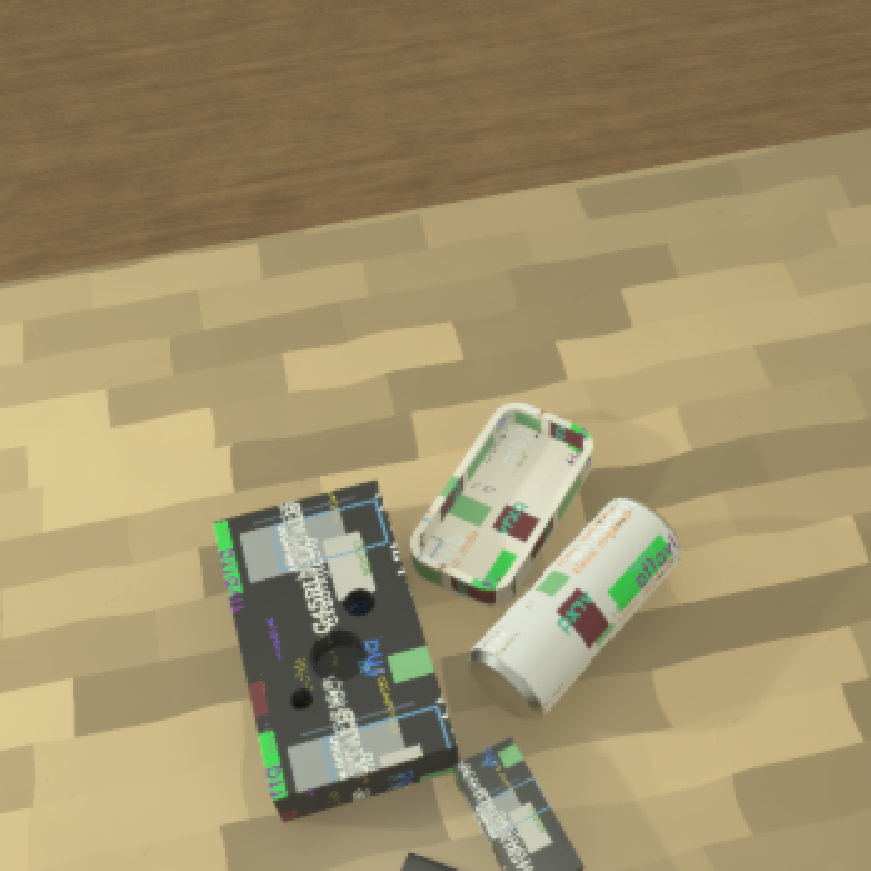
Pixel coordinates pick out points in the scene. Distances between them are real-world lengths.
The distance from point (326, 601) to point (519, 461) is 16 cm.
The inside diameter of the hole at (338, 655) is 3 cm.
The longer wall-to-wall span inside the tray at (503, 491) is 12 cm.
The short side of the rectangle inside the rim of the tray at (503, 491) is 6 cm.
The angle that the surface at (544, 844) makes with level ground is 0°.
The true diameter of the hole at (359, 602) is 2 cm.
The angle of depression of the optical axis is 54°.
